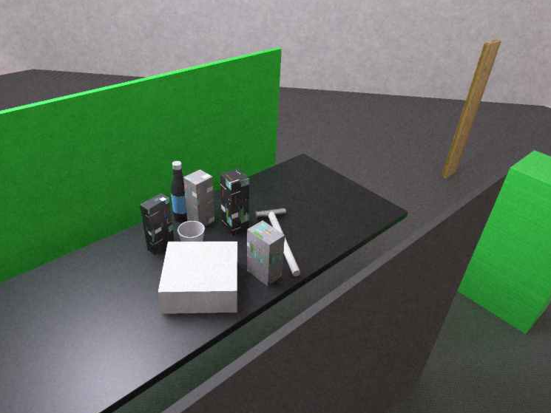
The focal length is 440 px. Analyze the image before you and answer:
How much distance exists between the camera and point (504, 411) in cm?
187.9

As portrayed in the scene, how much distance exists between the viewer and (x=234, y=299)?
4.001ft

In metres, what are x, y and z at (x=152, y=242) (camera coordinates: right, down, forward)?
(-0.394, 0.116, 1.396)

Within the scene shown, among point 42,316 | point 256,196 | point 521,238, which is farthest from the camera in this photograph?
point 521,238

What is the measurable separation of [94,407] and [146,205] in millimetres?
571

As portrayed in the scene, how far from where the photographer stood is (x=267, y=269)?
130.1cm

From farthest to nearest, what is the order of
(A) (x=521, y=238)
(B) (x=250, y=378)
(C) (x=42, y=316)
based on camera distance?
1. (A) (x=521, y=238)
2. (C) (x=42, y=316)
3. (B) (x=250, y=378)

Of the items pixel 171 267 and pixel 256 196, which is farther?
pixel 256 196

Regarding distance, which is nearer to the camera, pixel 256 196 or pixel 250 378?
pixel 250 378

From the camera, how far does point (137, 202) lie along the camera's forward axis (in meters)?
1.749

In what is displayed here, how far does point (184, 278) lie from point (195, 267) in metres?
0.052

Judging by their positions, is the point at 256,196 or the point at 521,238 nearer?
the point at 256,196

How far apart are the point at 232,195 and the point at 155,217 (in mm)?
253

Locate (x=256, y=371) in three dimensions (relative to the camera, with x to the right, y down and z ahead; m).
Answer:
(-0.036, 0.309, 0.817)

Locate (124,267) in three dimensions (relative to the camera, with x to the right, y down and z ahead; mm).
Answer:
(-477, 194, 1375)

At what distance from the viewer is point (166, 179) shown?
179.4cm

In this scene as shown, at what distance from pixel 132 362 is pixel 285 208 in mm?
761

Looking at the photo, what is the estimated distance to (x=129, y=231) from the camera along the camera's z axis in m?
1.517

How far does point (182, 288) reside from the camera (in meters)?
1.195

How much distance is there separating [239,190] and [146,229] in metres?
0.319

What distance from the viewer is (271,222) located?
5.145 ft

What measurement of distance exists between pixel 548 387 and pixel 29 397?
2.083m

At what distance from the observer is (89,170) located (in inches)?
60.67
